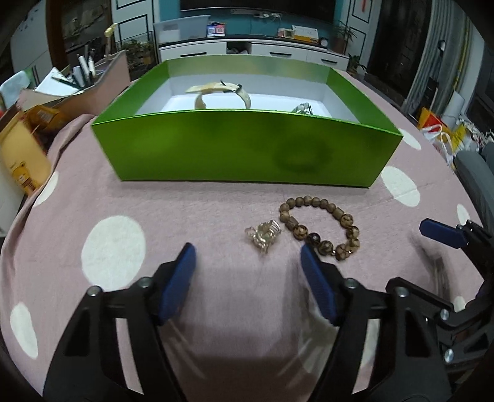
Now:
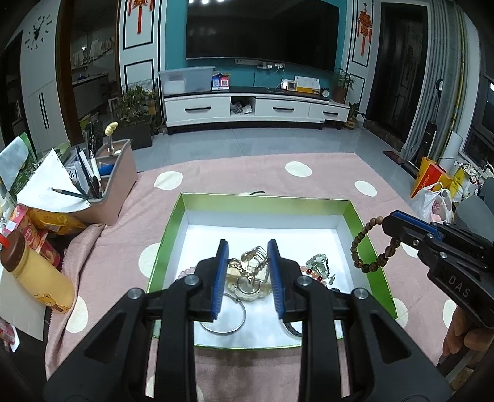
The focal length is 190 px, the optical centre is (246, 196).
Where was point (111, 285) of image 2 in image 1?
[87, 149]
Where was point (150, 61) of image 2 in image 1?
[144, 16]
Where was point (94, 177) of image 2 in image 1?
[90, 72]
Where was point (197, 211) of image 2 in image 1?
[180, 78]
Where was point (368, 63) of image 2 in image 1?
[370, 19]
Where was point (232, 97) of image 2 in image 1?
[228, 43]
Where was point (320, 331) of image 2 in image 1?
on the gripper
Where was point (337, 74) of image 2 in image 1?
[337, 26]
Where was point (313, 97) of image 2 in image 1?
[311, 44]
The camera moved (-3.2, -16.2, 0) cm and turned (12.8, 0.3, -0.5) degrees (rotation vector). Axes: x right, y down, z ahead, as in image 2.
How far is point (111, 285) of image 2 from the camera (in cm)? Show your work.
Match in image 1: (87, 149)
Lens distortion: too large to triangulate
Depth: about 21.2 cm
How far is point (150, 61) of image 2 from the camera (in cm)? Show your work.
Match in image 1: (144, 16)
Lens distortion: too large to triangulate
Depth: about 133.4 cm
